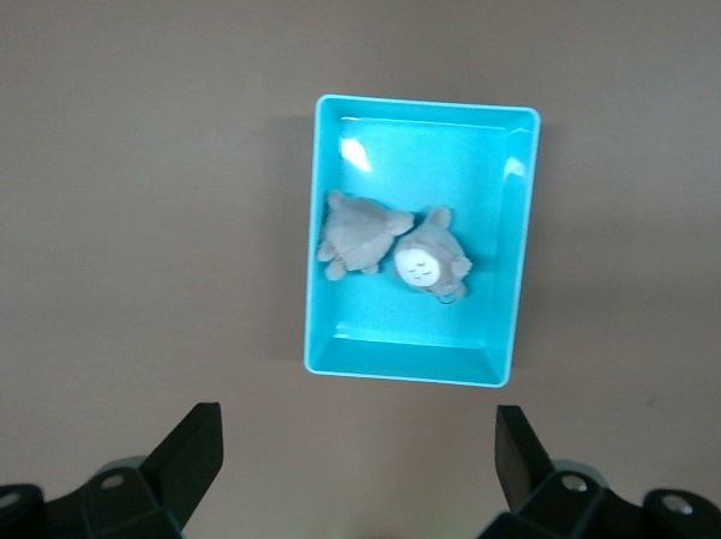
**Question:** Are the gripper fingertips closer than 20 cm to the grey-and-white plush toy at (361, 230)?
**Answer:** No

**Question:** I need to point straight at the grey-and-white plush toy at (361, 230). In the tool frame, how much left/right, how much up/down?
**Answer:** Left: 2.1 cm and up: 5.9 cm

